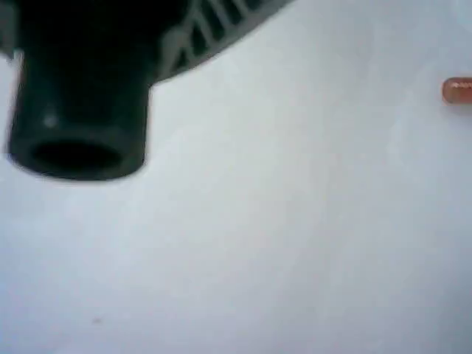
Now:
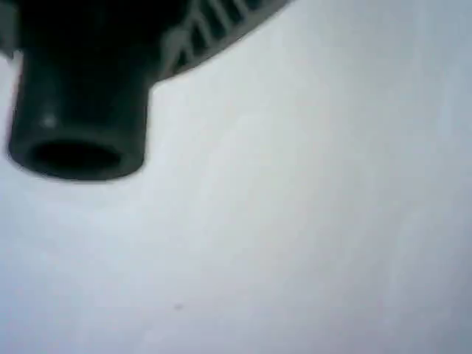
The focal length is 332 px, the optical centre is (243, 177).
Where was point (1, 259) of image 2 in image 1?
[16, 247]
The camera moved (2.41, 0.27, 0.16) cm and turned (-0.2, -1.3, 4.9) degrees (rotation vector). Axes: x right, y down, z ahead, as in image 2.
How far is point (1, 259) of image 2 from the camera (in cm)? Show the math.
Match in image 1: (16, 247)
Lens distortion: small
Without the rotation = (16, 247) rotated by (0.2, 1.3, -4.9) degrees = (34, 263)
Parallax in x = 34 - 1 = 33 px
Pixels from centre = 34 - 243 = -209 px
Depth = (focal length * move right - pixels from centre * move ahead) / parallax = (332 * 2.41 - (-209) * 0.16) / 33 = (800.12 - (-33.44)) / 33 = 833.56 / 33 = 25.3 cm
